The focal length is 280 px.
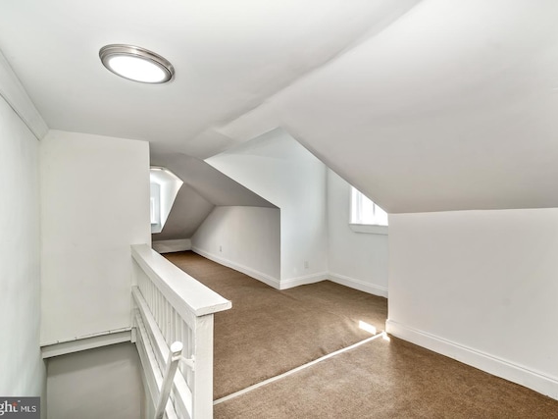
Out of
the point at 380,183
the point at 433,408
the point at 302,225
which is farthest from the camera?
the point at 302,225

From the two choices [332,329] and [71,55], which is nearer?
[71,55]

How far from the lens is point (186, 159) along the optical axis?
3722mm

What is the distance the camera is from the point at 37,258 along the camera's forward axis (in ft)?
7.48

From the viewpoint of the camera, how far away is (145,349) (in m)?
2.08

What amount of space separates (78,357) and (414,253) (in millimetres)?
3239

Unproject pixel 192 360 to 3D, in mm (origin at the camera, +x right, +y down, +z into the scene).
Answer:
(-337, 593, 1092)

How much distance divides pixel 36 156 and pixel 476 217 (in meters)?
3.45

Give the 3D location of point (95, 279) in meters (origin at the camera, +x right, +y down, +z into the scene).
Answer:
(-1.68, 0.64, 2.59)

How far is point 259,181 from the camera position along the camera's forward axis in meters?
3.80

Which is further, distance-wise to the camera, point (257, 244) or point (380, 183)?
point (257, 244)

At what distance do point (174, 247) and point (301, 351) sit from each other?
19.4 ft

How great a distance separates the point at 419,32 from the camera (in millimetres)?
1032

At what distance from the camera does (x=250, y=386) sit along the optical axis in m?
1.83

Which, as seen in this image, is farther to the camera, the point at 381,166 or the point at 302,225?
the point at 302,225

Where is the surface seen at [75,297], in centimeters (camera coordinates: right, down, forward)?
(-182, 79, 252)

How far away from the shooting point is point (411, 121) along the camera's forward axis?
4.86ft

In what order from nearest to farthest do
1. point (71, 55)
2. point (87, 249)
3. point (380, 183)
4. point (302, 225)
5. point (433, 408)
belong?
point (71, 55)
point (433, 408)
point (380, 183)
point (87, 249)
point (302, 225)

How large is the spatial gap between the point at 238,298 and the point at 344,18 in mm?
3326

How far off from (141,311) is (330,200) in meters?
3.02

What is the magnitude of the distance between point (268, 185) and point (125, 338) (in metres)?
2.37

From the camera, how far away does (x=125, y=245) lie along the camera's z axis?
106 inches

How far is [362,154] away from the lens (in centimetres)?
194
